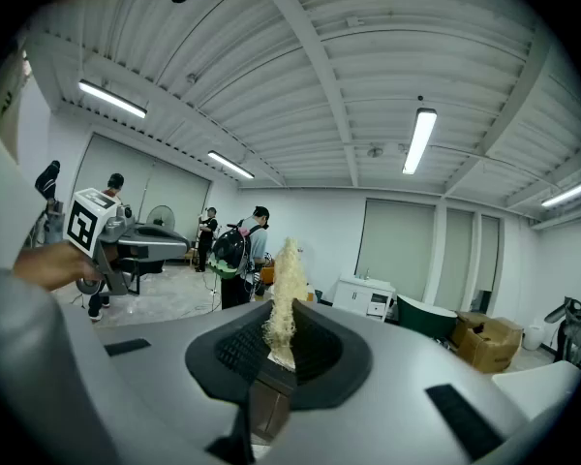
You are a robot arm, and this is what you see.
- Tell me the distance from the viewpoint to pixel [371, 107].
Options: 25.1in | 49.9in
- 49.9in
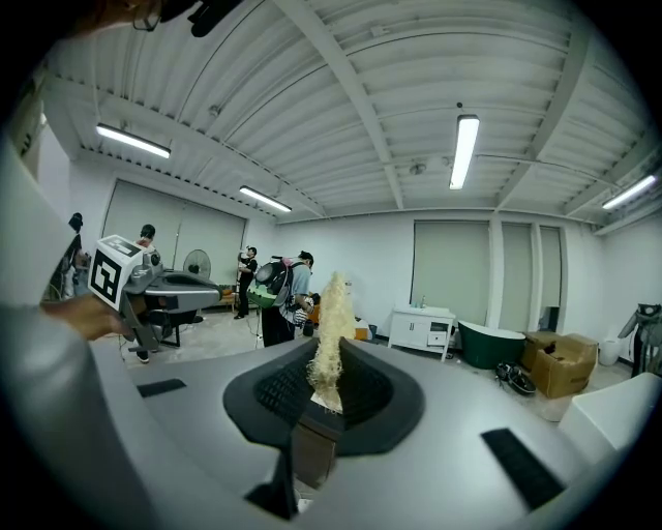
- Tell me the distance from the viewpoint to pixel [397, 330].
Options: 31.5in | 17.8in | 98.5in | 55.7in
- 98.5in
